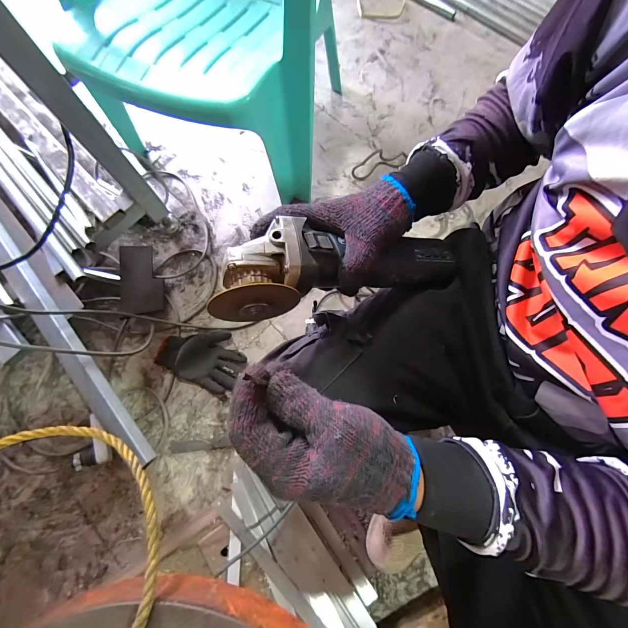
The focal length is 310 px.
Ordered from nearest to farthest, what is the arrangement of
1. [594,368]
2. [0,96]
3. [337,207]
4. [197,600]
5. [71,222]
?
[197,600] → [594,368] → [337,207] → [71,222] → [0,96]

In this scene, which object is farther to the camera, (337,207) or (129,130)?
(129,130)

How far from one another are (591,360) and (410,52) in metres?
1.21

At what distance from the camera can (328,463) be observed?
200 millimetres

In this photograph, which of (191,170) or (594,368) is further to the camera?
(191,170)

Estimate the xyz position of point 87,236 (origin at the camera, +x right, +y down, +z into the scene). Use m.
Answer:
(-0.502, -0.172, 0.689)

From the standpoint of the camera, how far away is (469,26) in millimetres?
1042

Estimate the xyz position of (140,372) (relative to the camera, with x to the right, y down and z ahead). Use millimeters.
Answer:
(-433, 147, 778)

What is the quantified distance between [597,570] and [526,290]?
8.61 inches

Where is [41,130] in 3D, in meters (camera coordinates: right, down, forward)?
(-0.669, -0.450, 0.761)

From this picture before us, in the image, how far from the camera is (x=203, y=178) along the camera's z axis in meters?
0.94

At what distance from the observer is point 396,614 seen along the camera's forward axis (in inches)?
24.89

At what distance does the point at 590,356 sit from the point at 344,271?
0.21m

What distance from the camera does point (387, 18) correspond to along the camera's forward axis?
1081 millimetres

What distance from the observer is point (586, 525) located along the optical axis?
0.23 metres

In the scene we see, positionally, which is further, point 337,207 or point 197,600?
point 337,207

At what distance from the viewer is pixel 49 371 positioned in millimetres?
790

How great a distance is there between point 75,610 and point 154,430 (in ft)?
2.05

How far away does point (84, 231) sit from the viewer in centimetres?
69.0

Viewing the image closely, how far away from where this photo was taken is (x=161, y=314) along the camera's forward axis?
79.1 centimetres

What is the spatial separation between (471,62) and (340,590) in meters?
1.45

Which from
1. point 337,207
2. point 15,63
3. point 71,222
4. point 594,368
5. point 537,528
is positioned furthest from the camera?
point 71,222

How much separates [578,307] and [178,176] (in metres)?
1.02
